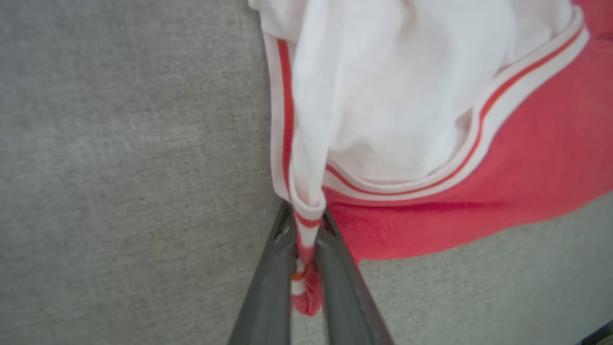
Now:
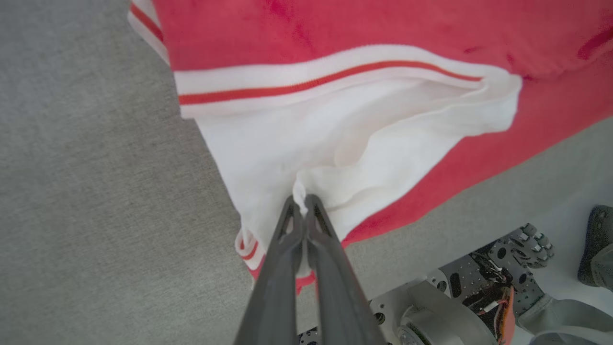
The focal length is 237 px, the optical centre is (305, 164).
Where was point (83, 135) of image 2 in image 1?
[147, 223]
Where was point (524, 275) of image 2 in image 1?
out of view
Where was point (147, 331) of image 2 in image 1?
out of view
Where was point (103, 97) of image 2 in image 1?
[189, 176]
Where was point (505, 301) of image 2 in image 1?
out of view
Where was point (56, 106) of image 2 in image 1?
[119, 179]
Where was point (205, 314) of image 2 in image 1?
out of view
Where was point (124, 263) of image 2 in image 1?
out of view
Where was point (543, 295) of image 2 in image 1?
out of view
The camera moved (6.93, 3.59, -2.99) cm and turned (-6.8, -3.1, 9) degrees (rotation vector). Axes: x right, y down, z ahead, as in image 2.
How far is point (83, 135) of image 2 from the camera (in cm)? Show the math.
Same point in image 1: (147, 223)
Lens distortion: too large to triangulate
Depth by eye ≈ 12.4 cm
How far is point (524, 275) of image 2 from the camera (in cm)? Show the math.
Same point in image 1: out of view, so can't triangulate
Depth by eye ≈ 52.0 cm
